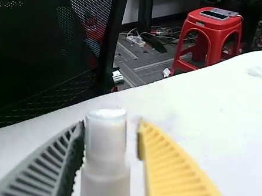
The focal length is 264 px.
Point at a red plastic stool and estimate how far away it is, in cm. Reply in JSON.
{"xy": [215, 30], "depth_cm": 143.1}
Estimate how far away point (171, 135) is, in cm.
33.6
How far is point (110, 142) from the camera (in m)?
0.116
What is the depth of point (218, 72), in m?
0.450
